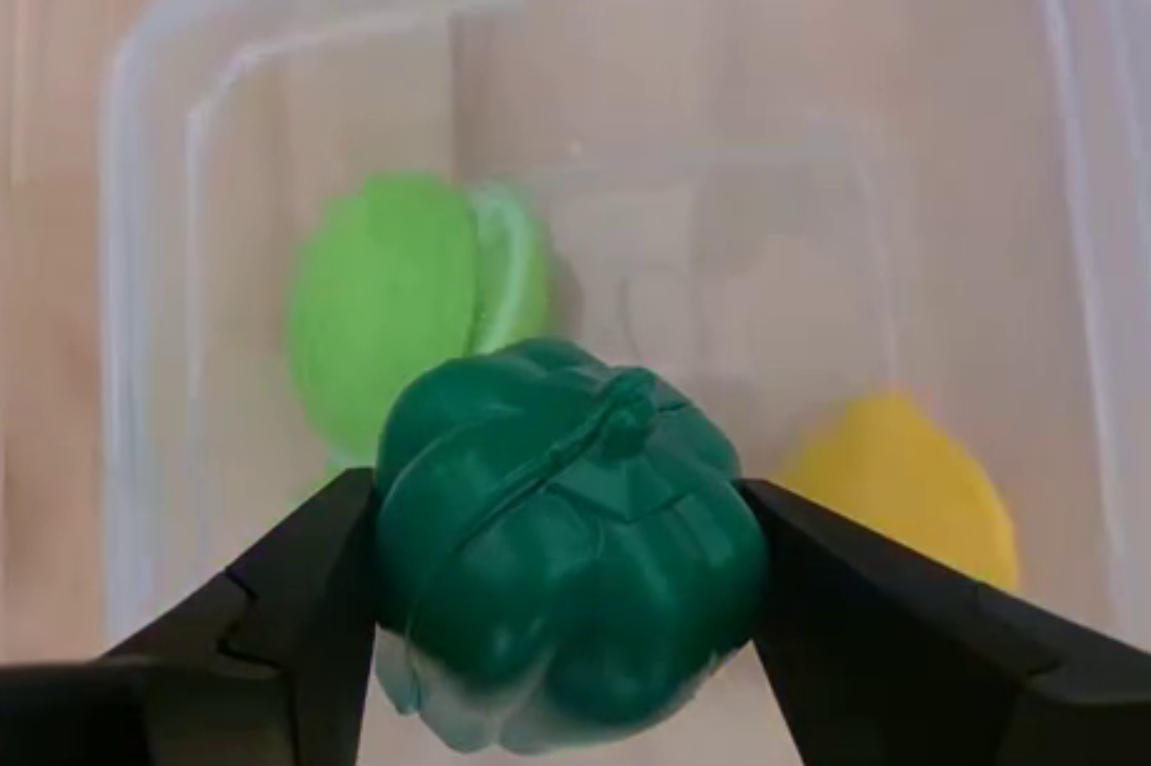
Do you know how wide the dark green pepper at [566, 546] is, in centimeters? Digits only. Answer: 4.4
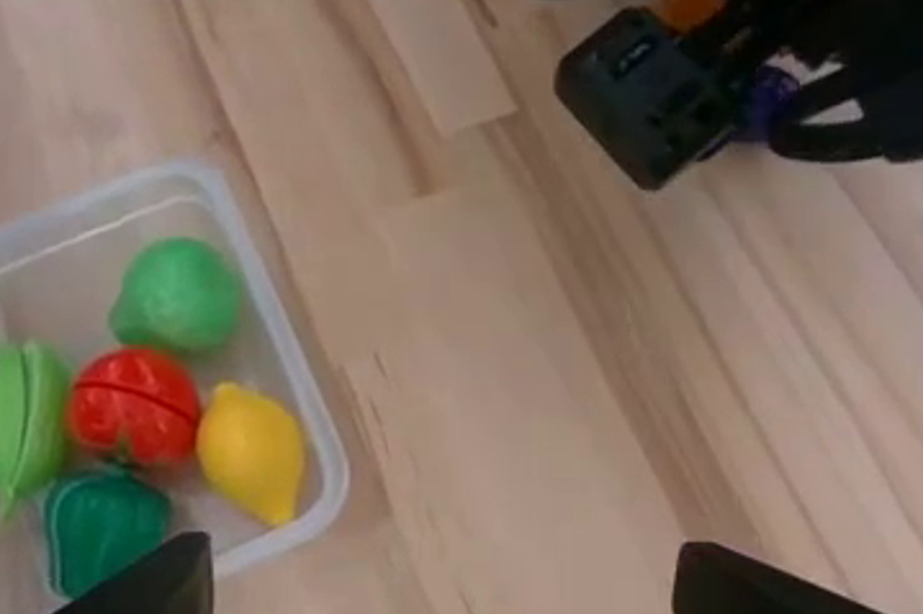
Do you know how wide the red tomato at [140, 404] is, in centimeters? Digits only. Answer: 5.0
